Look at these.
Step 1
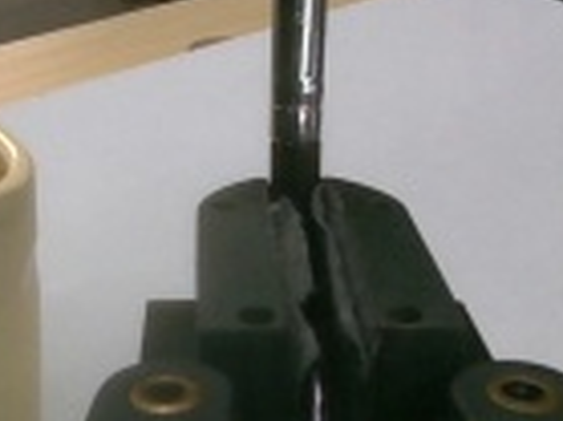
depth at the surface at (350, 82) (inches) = 20
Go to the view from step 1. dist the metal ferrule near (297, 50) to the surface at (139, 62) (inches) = 17
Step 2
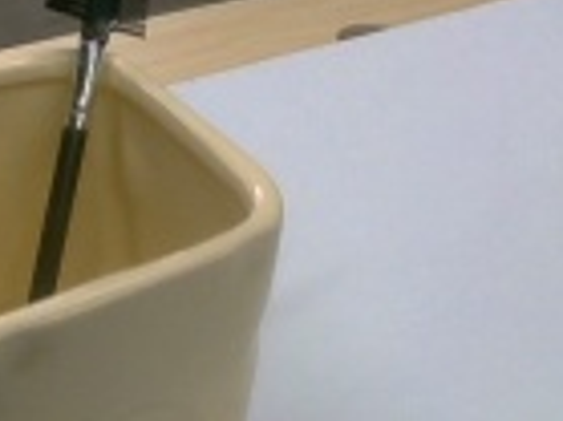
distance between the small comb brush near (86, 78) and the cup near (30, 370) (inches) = 3
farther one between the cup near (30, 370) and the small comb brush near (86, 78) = small comb brush
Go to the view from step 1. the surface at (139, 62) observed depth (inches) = 21
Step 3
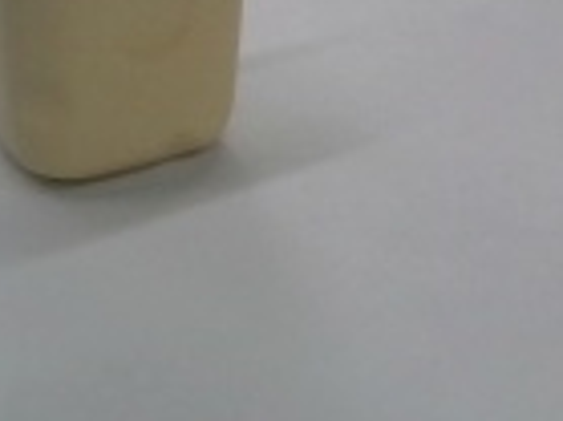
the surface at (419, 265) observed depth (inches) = 11
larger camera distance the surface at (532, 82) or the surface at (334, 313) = surface at (532, 82)
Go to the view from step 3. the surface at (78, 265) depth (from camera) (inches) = 10
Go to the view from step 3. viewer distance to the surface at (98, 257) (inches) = 11
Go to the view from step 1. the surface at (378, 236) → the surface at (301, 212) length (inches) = 1
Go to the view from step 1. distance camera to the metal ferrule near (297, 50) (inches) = 5
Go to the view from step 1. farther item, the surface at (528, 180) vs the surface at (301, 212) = surface at (528, 180)
